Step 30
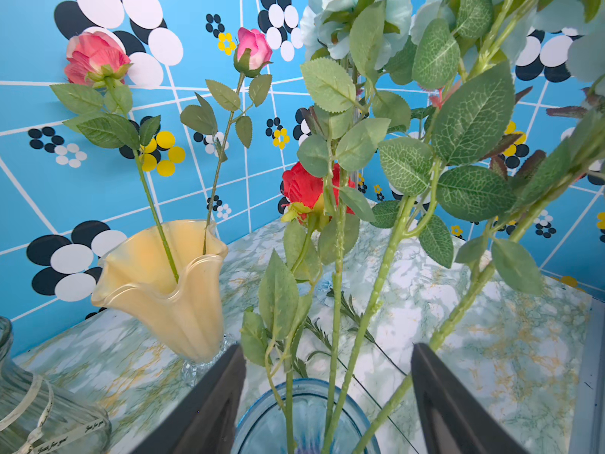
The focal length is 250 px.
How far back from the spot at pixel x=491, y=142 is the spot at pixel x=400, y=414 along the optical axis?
9.8 in.
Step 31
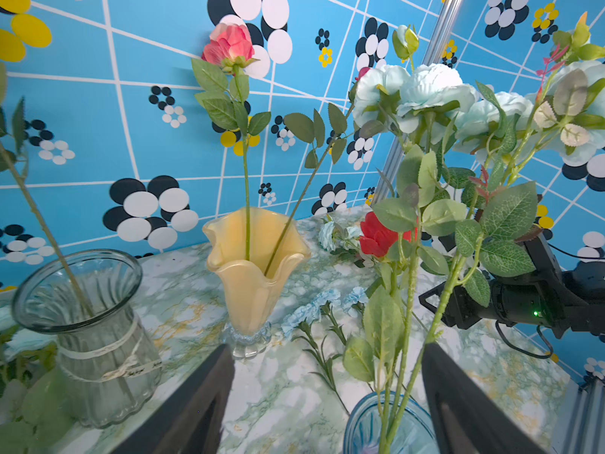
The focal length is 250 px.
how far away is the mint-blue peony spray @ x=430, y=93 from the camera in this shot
8.4 in.
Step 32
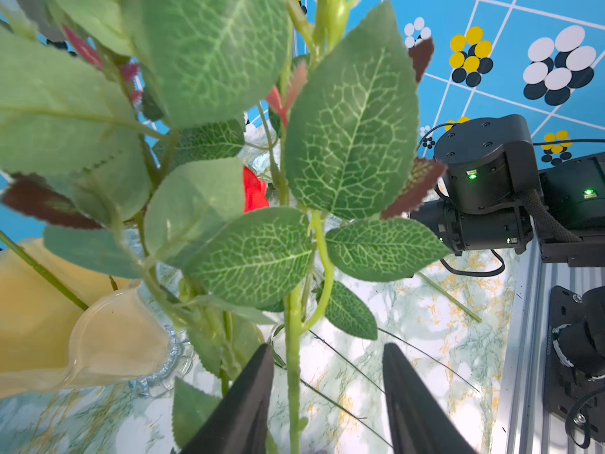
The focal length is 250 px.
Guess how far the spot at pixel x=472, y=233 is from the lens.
9.3 in.
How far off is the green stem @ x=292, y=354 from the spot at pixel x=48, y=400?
18.8 in.
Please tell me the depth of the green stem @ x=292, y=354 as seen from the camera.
4.1 in.
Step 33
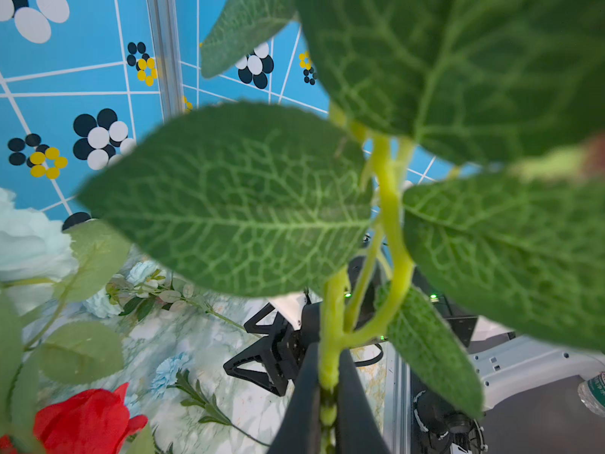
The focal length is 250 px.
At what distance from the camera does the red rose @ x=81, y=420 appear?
7.0 in.
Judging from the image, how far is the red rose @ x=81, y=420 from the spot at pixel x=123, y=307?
17.1 in.
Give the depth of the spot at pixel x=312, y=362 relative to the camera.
3.3 in.
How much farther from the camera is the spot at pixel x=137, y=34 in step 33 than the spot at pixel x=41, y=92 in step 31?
5.7 in.
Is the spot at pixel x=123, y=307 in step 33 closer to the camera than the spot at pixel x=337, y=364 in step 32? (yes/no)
No.
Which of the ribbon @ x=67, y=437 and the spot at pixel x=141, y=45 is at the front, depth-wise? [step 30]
The ribbon @ x=67, y=437.
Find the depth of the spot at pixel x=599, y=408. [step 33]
20.7 in.
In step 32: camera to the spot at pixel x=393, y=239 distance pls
3.1 in.
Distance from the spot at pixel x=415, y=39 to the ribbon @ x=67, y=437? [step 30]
19.6 in.
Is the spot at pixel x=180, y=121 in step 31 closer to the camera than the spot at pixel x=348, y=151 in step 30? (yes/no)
No.
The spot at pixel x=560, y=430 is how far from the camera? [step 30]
12.8 in.
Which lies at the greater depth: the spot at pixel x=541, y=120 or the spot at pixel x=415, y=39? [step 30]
The spot at pixel x=541, y=120.
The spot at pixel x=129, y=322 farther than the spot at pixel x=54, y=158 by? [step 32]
7.5 in.
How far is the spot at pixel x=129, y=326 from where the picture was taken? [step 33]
20.8 in.
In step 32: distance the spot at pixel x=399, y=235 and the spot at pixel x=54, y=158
3.7 in.
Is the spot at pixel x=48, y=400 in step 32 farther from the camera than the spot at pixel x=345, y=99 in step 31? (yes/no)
No.
